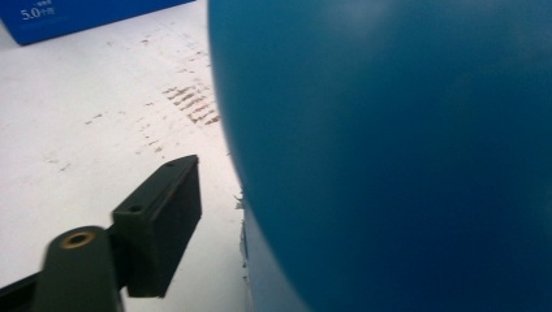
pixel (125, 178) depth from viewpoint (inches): 8.2
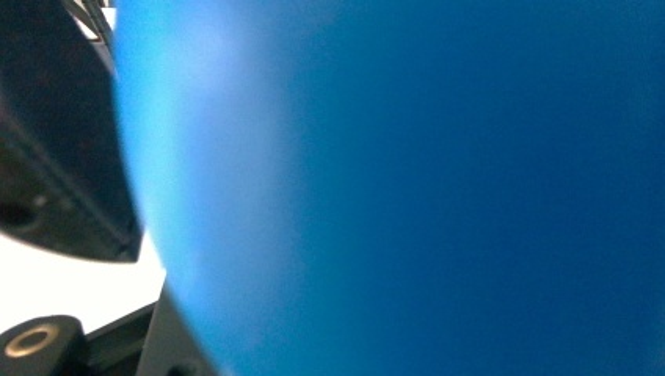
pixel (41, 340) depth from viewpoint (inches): 2.1
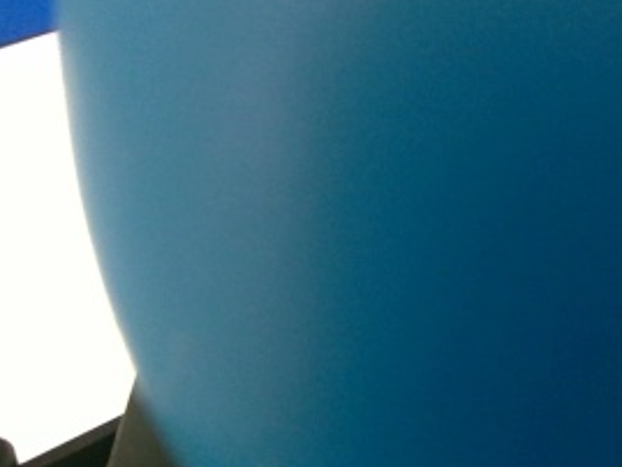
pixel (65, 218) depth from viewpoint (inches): 10.0
